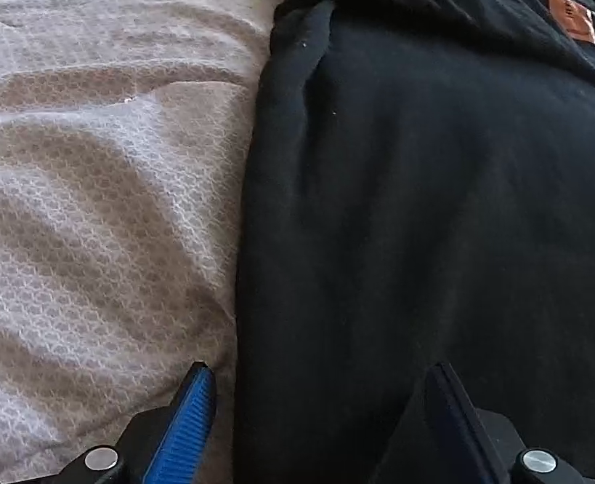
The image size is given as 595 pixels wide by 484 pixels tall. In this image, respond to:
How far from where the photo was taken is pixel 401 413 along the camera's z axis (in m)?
0.121

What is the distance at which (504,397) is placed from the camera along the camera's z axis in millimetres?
131

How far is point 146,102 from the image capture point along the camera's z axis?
159 millimetres

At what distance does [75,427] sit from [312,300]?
0.254 feet

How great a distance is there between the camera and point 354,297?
13.1 centimetres

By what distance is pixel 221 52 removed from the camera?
187 mm

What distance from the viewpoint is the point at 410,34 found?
0.216m

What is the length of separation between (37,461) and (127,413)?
32 mm

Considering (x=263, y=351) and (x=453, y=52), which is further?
(x=453, y=52)

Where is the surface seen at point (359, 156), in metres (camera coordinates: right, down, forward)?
(0.022, -0.030, 0.153)

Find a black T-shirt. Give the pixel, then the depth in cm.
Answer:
(500, 207), 15.9 cm

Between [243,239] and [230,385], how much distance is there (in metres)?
0.041

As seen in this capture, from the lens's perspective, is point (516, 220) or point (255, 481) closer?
point (255, 481)

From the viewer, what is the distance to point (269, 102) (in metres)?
0.152

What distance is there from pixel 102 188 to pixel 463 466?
128 mm

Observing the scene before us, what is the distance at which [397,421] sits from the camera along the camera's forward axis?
12.0 cm

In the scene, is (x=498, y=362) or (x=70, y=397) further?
(x=498, y=362)

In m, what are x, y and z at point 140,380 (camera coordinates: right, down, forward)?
(-0.044, 0.038, 0.114)
